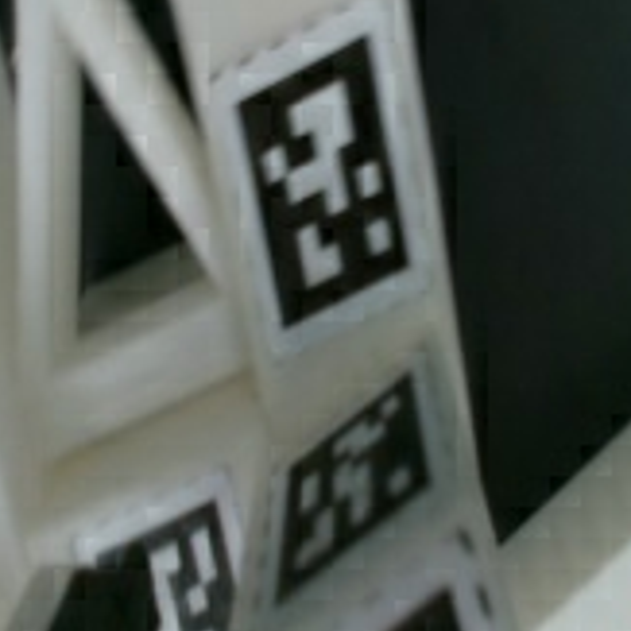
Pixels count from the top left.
**whats closer to the camera pixel 276,536 or pixel 551,94
Answer in a sentence.**
Pixel 276,536 is nearer the lens.

**How much distance separates the camera from pixel 605,172? Answer in a sentence.**
I'd estimate 18.4 cm.

**which is nearer, pixel 292,102 or pixel 94,149
Answer in a sentence.**
That's pixel 292,102.

**Please tell me the depth of pixel 319,187 as seen from the camera. Answer in a sentence.**
It's 8.9 cm away.

